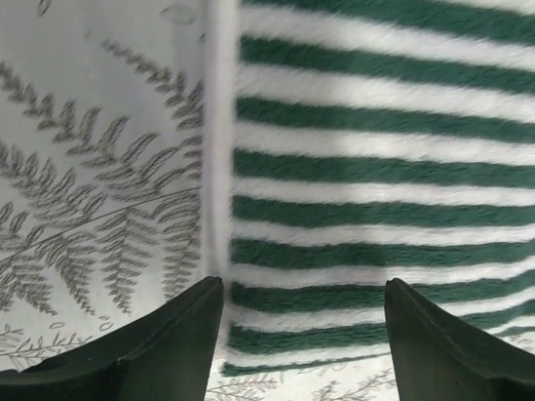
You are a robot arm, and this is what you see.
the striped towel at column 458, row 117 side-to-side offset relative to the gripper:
5.9 cm to the right.
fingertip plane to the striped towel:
5.5 cm.
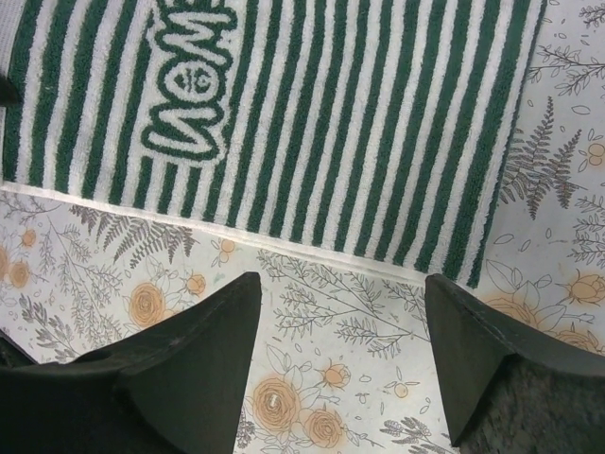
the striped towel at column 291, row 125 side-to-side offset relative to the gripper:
3.8 cm to the left.
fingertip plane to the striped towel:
16.4 cm.
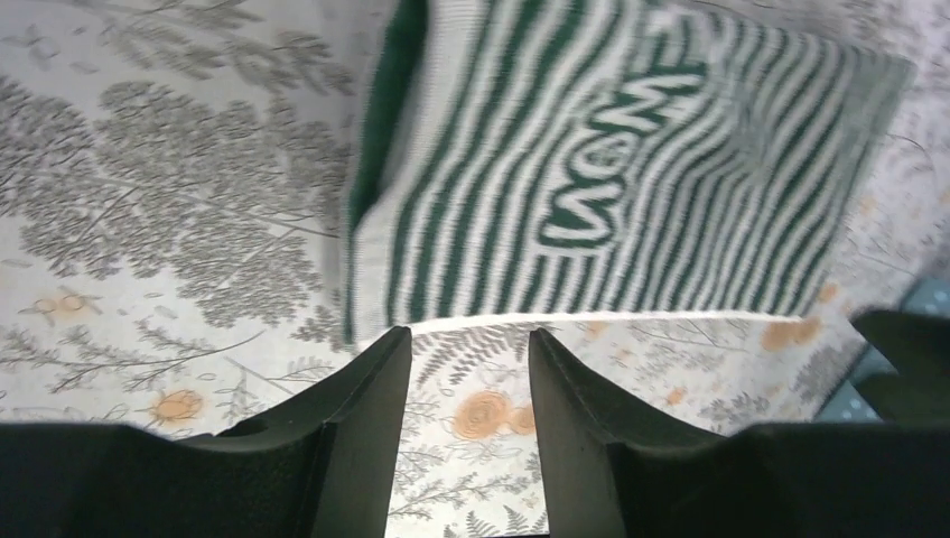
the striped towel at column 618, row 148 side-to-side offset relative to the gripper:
7.3 cm to the right.
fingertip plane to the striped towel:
12.2 cm.
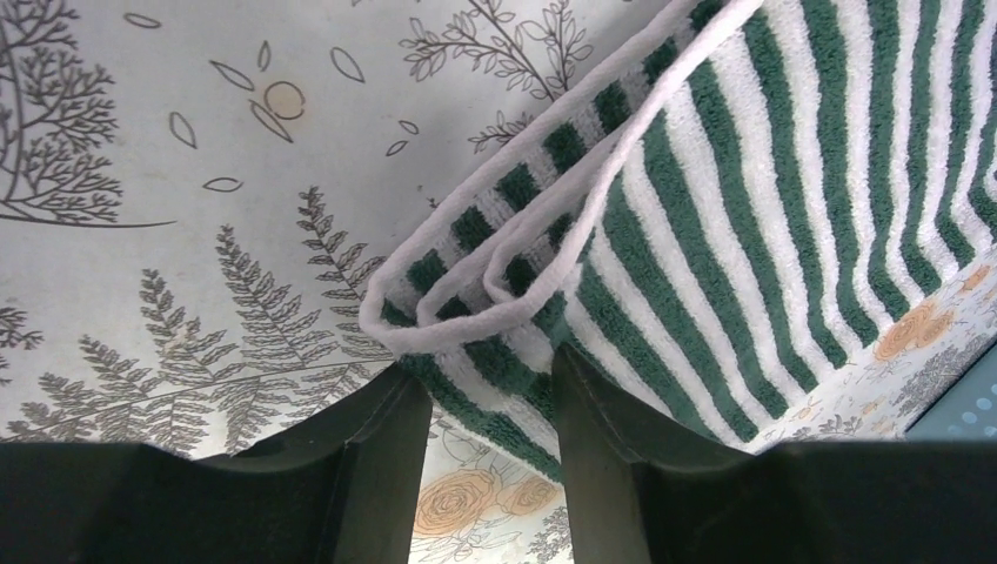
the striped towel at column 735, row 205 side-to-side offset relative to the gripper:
7.2 cm to the right.
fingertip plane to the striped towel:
3.3 cm.
